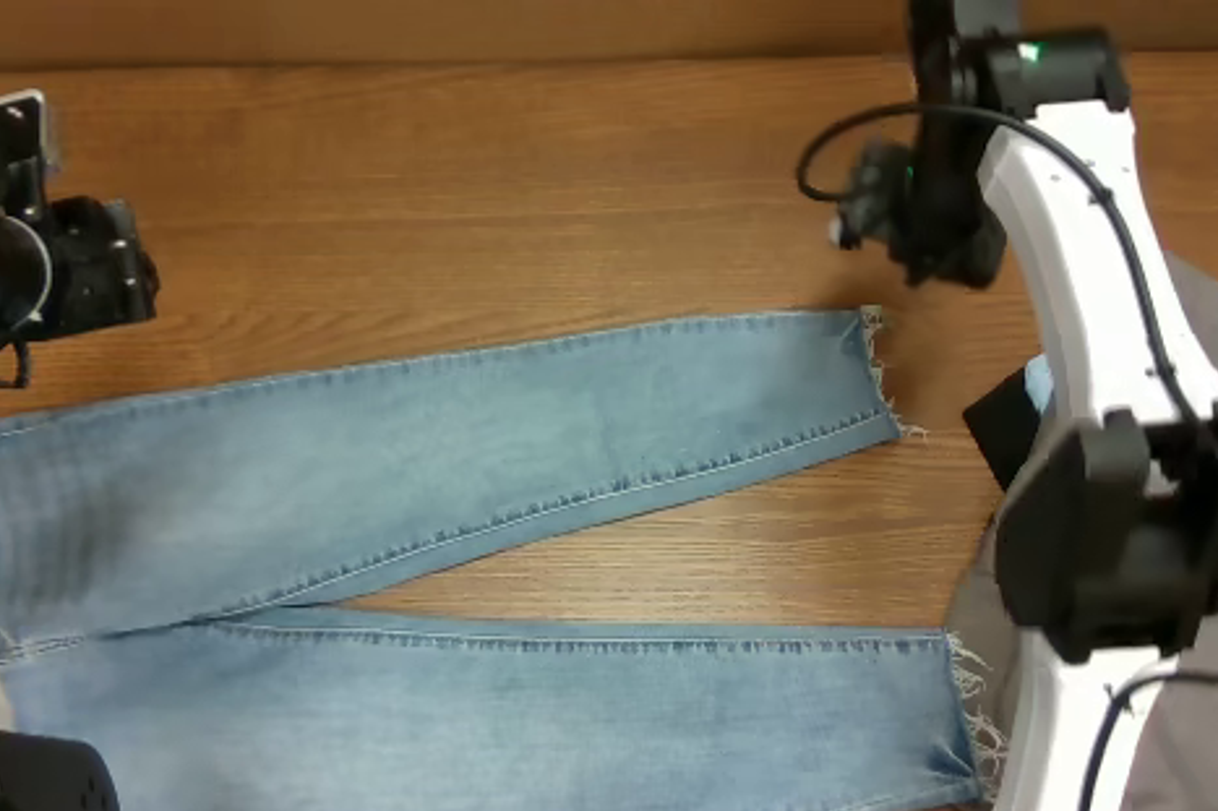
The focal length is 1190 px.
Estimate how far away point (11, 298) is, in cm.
58.7
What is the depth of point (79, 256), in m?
0.63
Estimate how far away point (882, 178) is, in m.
0.79
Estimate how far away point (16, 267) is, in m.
0.58
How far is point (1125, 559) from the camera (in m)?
0.55
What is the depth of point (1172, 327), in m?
0.54
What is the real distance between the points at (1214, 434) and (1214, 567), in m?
0.06
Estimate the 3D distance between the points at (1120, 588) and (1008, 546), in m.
0.06
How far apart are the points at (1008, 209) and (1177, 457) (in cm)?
15.3
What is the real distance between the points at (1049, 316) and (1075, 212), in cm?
5.0
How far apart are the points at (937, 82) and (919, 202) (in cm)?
11.5
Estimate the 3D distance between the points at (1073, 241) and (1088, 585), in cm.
16.2
